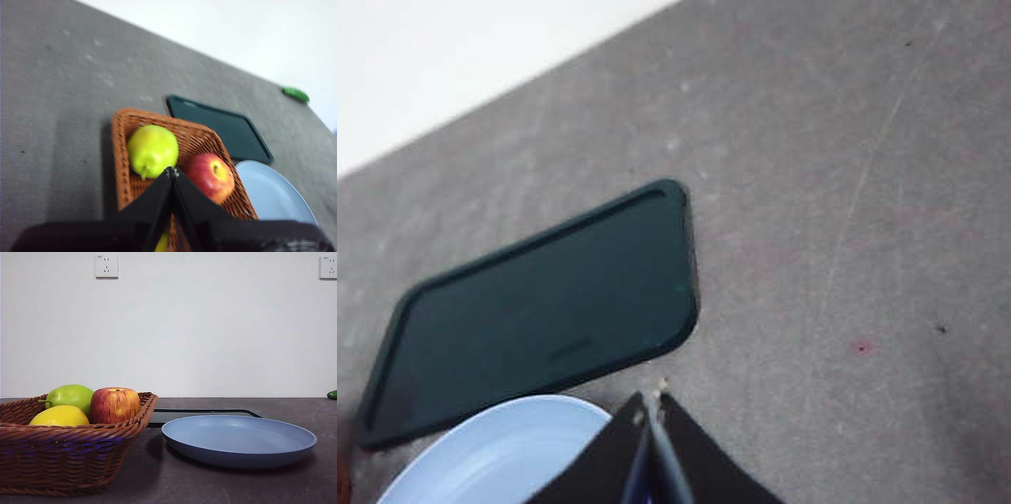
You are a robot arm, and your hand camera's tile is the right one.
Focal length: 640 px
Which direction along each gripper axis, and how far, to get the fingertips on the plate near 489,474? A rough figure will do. 97 millimeters to the left / 175 millimeters down / 216 millimeters forward
